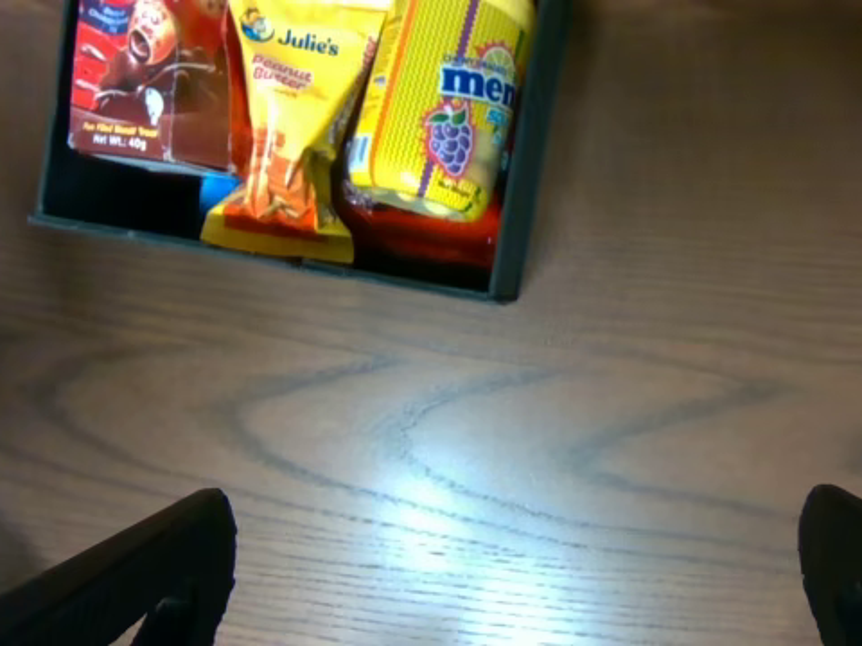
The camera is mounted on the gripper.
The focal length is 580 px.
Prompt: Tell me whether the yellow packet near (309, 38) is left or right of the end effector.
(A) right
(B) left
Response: B

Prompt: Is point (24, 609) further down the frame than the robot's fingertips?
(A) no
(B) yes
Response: B

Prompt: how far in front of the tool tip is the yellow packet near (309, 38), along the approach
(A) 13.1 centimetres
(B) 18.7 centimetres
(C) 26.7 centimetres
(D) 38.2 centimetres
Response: B

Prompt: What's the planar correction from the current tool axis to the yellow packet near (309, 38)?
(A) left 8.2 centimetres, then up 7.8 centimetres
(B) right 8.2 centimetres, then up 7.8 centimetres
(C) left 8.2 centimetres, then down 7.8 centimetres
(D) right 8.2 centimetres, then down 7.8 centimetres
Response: A

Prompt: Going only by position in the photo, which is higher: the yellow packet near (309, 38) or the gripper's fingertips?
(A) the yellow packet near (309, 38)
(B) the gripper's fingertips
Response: A

